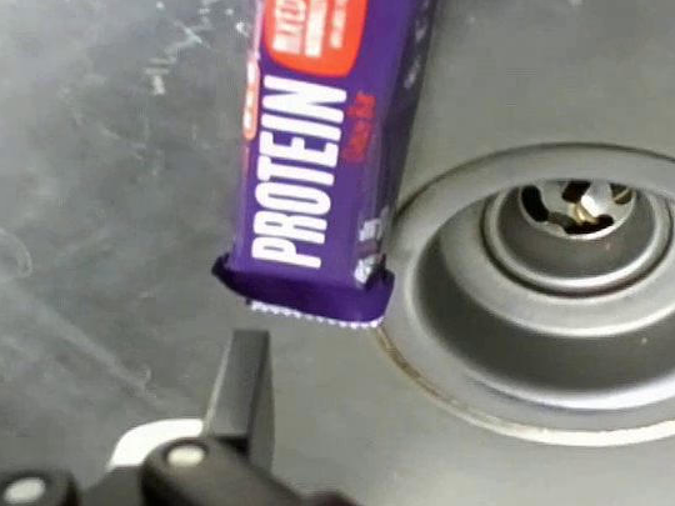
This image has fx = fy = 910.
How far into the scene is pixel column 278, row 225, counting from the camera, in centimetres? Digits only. 22.2
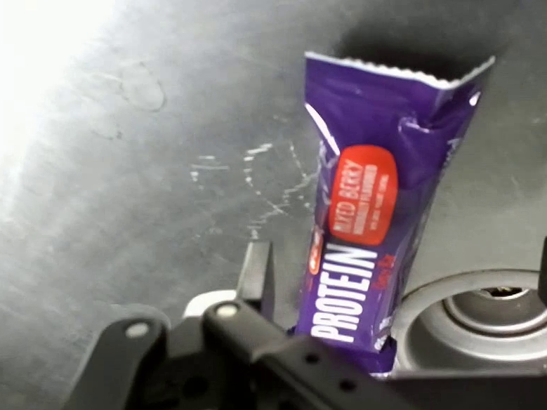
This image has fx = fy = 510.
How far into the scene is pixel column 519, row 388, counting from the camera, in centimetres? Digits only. 8.9
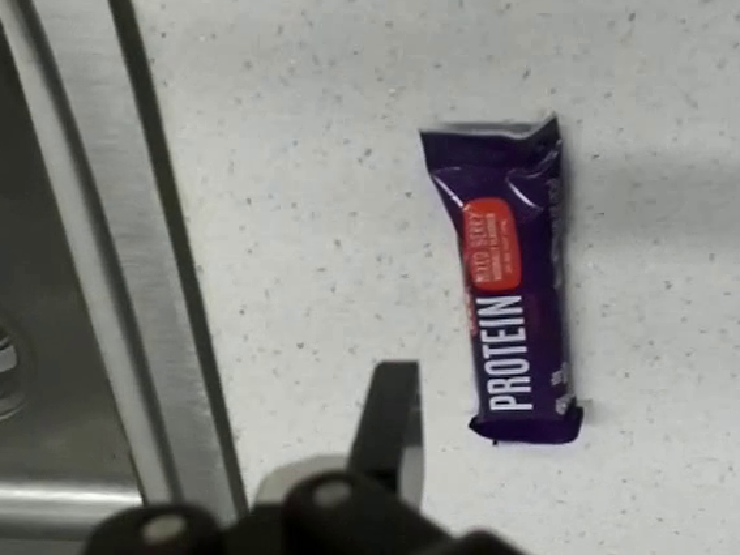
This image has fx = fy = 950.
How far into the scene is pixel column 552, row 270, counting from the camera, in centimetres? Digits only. 34.6
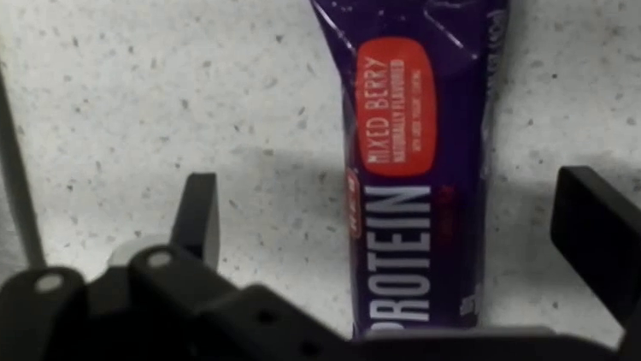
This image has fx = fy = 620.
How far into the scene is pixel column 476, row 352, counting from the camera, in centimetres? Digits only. 9.6
